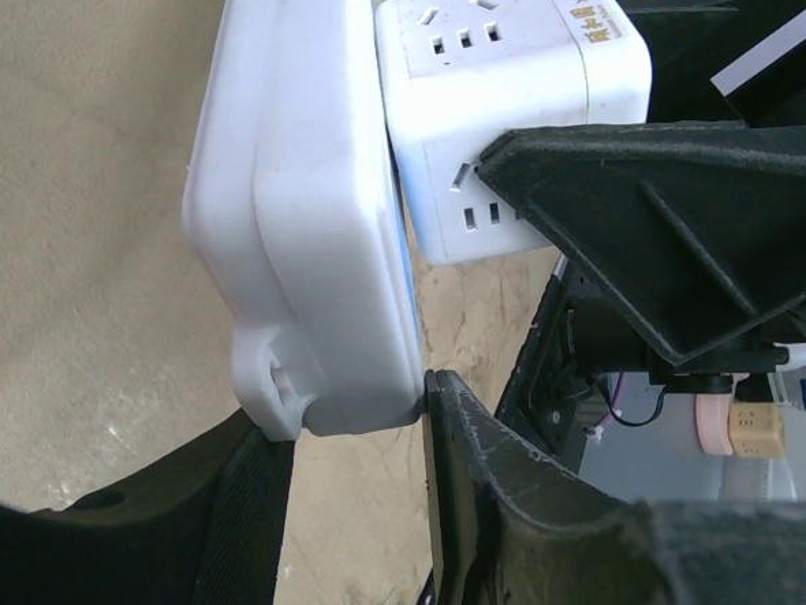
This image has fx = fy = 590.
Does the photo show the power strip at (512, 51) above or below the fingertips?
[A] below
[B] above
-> B
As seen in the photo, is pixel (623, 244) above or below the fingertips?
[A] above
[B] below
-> A
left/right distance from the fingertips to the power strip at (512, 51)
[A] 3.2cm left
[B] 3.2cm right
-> B
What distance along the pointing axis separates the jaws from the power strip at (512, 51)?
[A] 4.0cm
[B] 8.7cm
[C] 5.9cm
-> A
